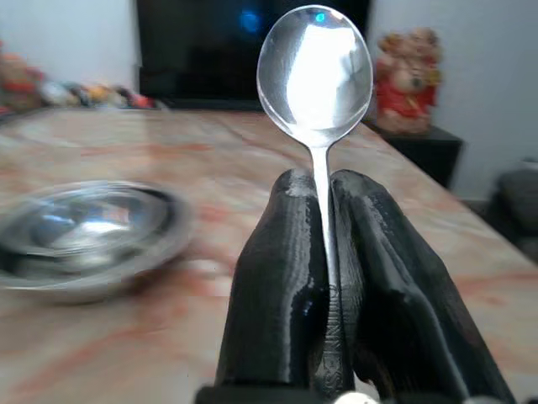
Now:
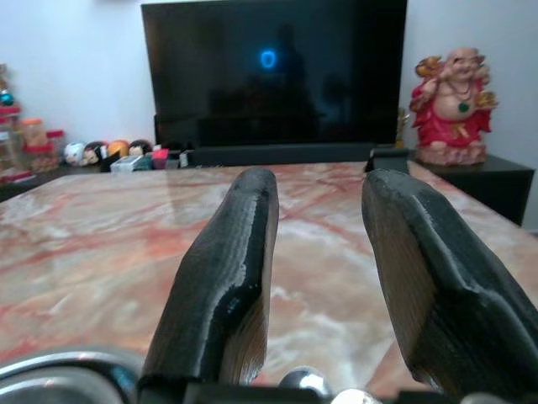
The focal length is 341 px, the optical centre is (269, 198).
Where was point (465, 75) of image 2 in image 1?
[419, 53]
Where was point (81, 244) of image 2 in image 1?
[94, 151]
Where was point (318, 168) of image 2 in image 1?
hidden
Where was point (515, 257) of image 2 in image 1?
[396, 174]
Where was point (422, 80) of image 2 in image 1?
[383, 53]
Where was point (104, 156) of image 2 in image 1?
[85, 99]
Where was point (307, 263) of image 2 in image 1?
[259, 168]
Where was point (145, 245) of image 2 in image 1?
[144, 154]
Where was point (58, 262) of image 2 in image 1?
[79, 159]
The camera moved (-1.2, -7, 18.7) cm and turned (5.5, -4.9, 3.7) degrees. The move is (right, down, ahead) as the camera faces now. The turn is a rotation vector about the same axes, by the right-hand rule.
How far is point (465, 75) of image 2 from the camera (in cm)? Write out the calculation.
Same point in image 1: (419, 53)
Lens distortion: small
Corrected for the turn = (419, 53) rotated by (-5.5, 4.9, -3.7) degrees = (440, 75)
Disparity in x = 440 - 465 = -25 px
Pixels from centre = 440 - 269 = 171 px
Depth = (focal length * move right - pixels from centre * move ahead) / disparity = (341 * (-1.2) - 171 * 18.7) / (-25) = (-409.2 - 3197.7) / (-25) = -3606.9 / (-25) = 144.3 cm
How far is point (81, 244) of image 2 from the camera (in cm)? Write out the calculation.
Same point in image 1: (94, 151)
Lens distortion: small
Corrected for the turn = (94, 151) rotated by (-5.5, 4.9, -3.7) degrees = (129, 195)
Disparity in y = 195 - 244 = -49 px
Pixels from centre = 195 - 198 = -3 px
Depth = (focal length * move down - pixels from centre * move ahead) / disparity = (341 * (-7) - (-3) * 18.7) / (-49) = (-2387 - (-56.1)) / (-49) = -2330.9 / (-49) = 47.6 cm
